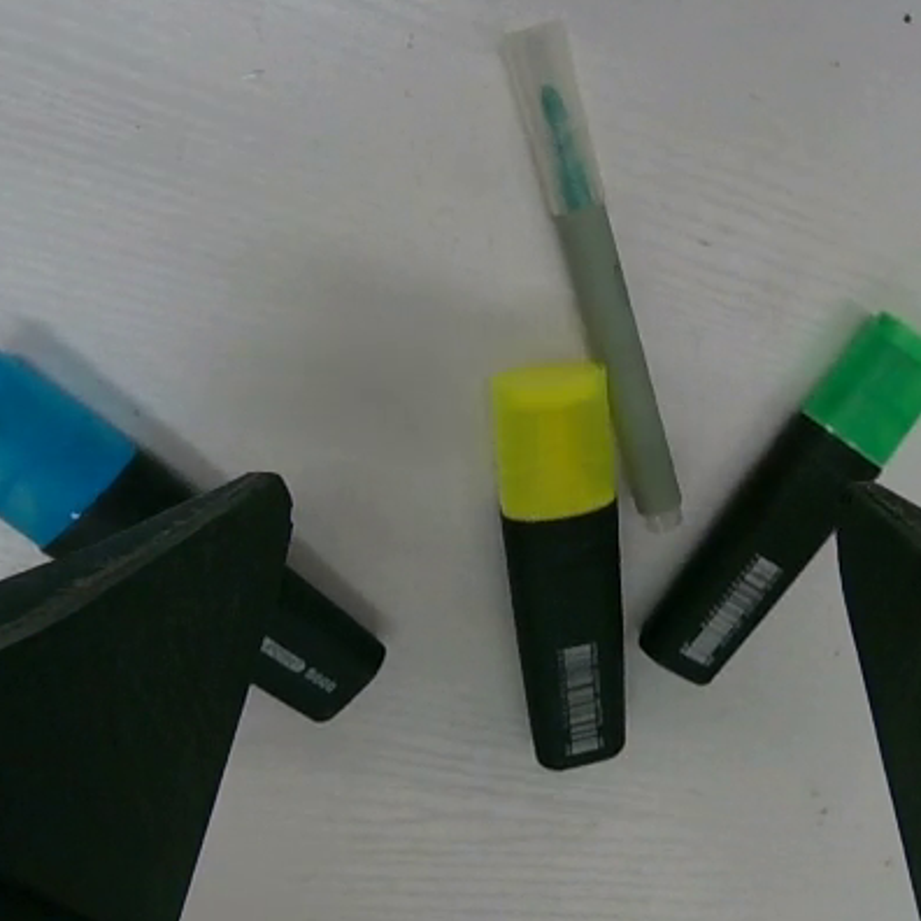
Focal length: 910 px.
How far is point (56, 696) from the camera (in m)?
0.09
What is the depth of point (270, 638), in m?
0.20
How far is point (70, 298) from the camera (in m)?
0.18
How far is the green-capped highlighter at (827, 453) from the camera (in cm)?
22.4
